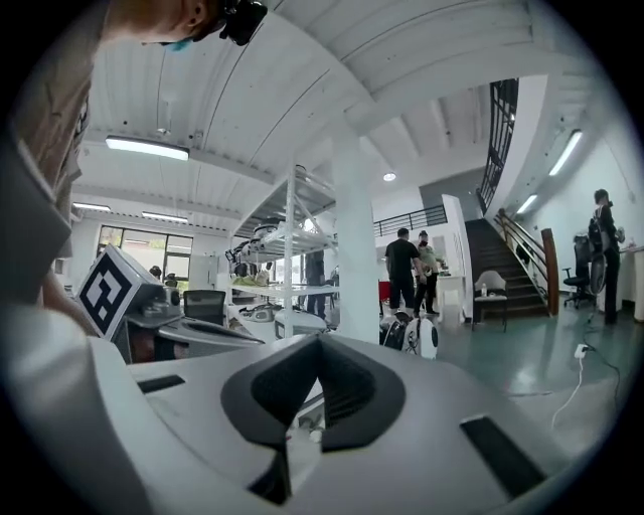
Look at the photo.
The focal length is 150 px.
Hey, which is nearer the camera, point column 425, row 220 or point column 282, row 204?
Point column 282, row 204.
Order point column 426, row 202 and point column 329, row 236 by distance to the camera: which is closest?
Point column 329, row 236.
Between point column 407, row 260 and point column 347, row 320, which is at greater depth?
Point column 407, row 260.
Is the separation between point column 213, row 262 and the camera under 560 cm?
Yep.
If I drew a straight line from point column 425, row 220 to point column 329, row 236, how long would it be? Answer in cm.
536 cm.
